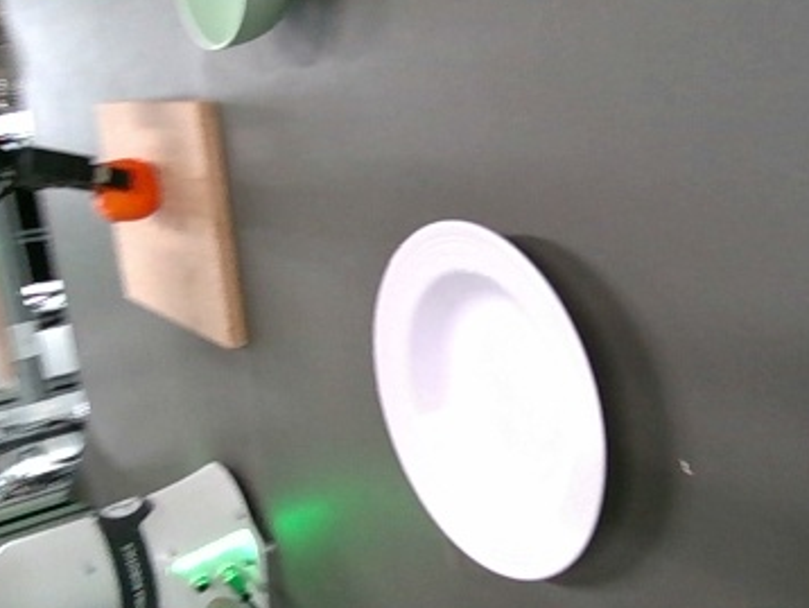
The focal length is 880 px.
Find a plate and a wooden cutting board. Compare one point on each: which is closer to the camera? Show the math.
Plate: pixel (484, 374), depth ≈ 54.9 cm
Wooden cutting board: pixel (177, 252), depth ≈ 93.6 cm
Comparison: 54.9 < 93.6
Closer: plate
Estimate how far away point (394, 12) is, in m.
0.561
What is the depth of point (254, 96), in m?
0.738
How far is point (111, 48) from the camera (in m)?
0.989
